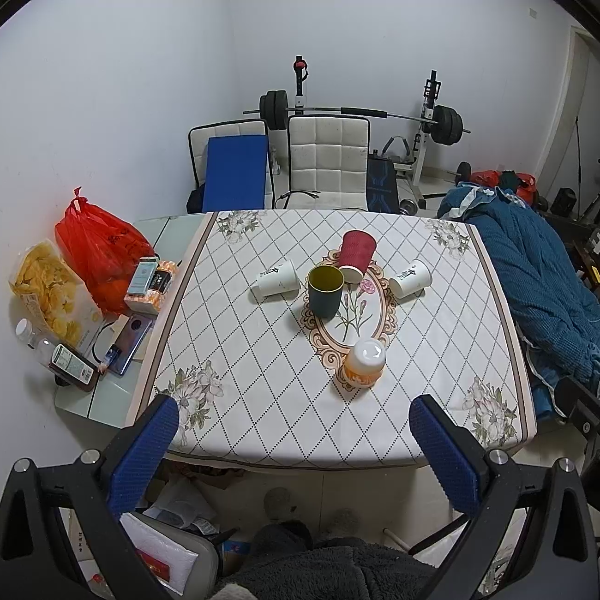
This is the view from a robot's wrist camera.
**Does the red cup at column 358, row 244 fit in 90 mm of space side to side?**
yes

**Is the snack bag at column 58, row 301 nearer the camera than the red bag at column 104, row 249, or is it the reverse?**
the snack bag

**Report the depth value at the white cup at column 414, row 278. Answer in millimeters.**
593 mm

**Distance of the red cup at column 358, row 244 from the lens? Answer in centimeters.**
63.7 cm

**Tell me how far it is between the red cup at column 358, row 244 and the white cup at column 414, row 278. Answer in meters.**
0.152 m

